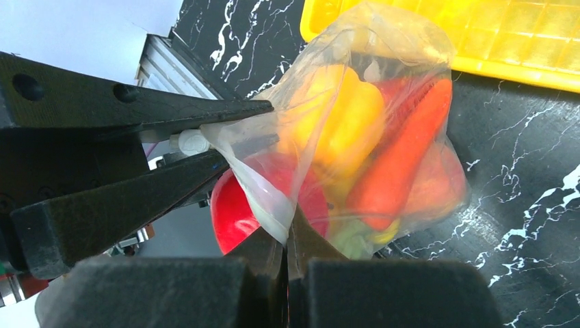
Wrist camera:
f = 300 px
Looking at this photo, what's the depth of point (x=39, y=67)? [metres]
0.087 m from the camera.
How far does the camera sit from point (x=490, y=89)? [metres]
The camera is 0.296 m from point (x=490, y=89).
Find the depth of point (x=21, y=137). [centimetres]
Somewhere near 8.8 cm.
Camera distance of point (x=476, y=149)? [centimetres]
Estimated at 31.0 cm.
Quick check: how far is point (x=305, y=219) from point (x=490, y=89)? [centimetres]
The distance is about 28.5 cm.
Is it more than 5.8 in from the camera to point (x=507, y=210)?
Yes.
